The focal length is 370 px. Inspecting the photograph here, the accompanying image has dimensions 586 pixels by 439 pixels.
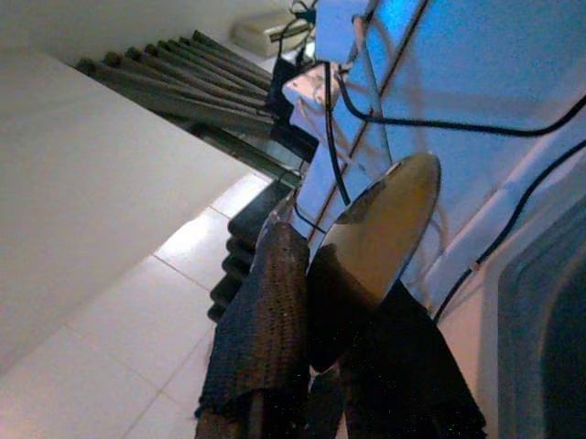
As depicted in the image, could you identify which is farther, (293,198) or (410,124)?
(293,198)

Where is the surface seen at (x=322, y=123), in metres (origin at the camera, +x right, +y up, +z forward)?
(0.038, 0.102, 0.408)

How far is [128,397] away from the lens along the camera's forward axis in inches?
32.34

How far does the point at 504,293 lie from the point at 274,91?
0.354 m

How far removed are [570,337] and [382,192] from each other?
26.9 centimetres

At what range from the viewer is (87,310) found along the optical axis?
906 mm

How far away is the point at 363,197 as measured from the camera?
7.7cm

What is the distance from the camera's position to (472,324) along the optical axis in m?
0.359

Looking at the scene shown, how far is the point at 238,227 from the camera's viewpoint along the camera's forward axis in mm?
720

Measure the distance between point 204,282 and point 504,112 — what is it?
86.7 cm

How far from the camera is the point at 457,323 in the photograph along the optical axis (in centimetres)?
38.9

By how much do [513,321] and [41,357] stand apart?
950 millimetres

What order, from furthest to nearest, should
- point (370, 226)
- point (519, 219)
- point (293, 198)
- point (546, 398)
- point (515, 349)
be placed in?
1. point (293, 198)
2. point (519, 219)
3. point (515, 349)
4. point (546, 398)
5. point (370, 226)

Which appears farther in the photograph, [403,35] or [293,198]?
[293,198]

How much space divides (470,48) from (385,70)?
74 millimetres

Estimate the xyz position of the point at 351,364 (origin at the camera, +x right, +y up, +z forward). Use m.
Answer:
(0.012, -0.030, 0.072)

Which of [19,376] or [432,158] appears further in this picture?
[19,376]

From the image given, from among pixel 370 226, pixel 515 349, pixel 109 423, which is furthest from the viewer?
pixel 109 423

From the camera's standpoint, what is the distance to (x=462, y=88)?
33.2cm

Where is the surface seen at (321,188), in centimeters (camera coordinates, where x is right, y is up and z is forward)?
(4.1, 3.3, 45.9)

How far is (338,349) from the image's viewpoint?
0.216ft

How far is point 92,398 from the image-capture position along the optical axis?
807 mm

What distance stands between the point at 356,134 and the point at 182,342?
74.4 centimetres
